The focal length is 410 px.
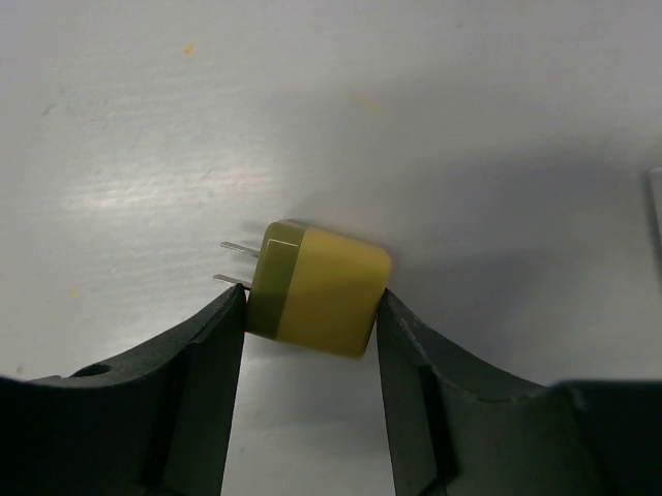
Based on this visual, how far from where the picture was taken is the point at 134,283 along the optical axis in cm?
16.8

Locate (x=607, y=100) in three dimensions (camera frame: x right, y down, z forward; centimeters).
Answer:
(10.7, -5.8, 15.4)

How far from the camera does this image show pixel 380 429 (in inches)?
6.83

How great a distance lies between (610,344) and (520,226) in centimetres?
6.3

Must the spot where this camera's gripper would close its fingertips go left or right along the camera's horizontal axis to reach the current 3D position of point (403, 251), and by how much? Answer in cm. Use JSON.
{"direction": "right", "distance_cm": 3.6}

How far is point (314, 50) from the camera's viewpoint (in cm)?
15.5

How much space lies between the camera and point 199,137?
16.0 centimetres

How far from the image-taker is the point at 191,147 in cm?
16.1

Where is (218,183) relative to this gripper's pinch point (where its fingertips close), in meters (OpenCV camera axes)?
(-0.038, -0.045, 0.013)

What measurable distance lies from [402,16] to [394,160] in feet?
0.178

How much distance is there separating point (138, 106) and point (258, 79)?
49mm

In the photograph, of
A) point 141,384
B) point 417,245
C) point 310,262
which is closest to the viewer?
point 141,384

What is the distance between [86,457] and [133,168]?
13.1 cm

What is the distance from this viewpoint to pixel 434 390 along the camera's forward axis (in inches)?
2.78

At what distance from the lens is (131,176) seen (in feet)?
0.534

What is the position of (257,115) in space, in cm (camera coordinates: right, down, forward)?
(-2.8, -5.3, 15.8)

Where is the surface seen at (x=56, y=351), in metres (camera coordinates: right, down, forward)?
(-0.118, 0.044, 0.173)

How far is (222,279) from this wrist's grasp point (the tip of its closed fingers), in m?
0.042

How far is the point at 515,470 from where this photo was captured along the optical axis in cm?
4.8

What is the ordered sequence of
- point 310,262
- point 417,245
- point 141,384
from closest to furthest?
point 141,384 → point 310,262 → point 417,245

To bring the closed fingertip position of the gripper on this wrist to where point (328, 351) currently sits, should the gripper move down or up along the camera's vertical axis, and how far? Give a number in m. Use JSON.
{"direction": "down", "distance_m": 0.019}

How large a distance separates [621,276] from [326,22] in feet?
0.507

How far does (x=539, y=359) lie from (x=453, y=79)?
119 millimetres

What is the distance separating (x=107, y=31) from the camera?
0.156 meters

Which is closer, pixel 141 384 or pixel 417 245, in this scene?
pixel 141 384

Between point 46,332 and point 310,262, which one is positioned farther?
point 46,332

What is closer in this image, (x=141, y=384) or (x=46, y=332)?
(x=141, y=384)
